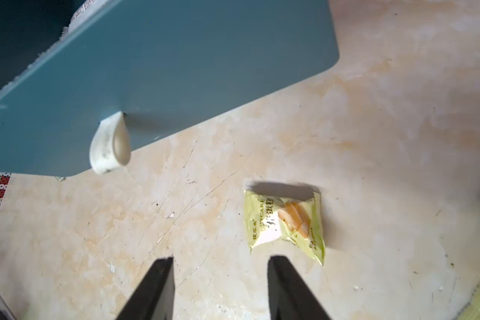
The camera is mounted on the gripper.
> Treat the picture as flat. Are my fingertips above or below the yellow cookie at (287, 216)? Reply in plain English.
In the picture, the fingertips are below the yellow cookie at (287, 216).
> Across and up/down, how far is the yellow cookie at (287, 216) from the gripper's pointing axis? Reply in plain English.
Go 5.8 centimeters right and 6.4 centimeters down.
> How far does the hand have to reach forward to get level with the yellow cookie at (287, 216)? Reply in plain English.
9.8 centimeters more.
